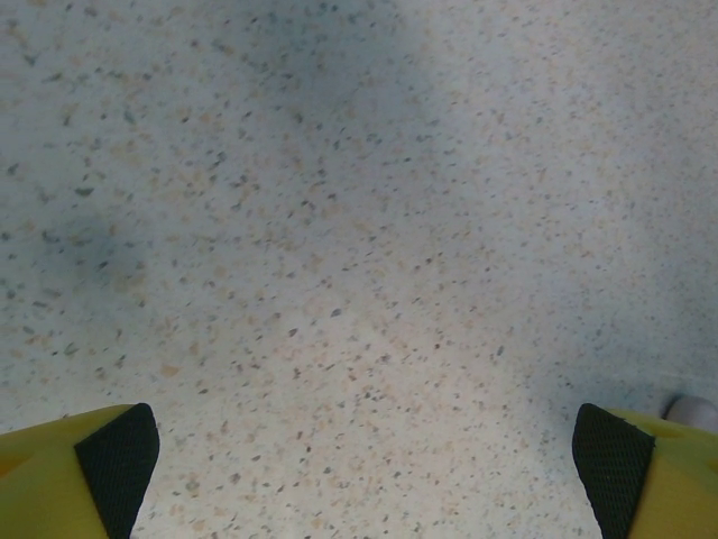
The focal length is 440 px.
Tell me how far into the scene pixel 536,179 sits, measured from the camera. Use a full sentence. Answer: Pixel 536,179 sits 226 millimetres from the camera.
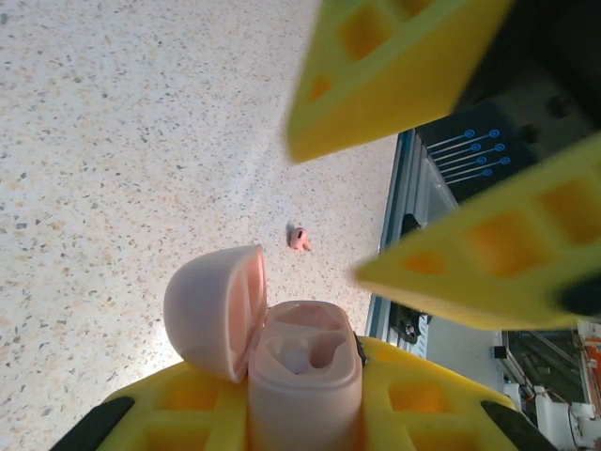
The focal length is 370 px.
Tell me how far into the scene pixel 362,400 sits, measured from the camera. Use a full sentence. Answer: Pixel 362,400 sits 62 millimetres from the camera.
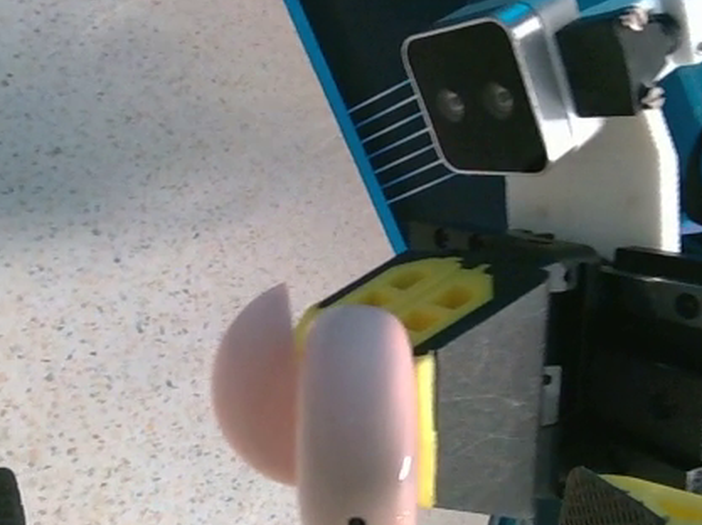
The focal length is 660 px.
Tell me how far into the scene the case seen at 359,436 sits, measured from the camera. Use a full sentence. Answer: The case seen at 359,436 sits 112 millimetres from the camera.
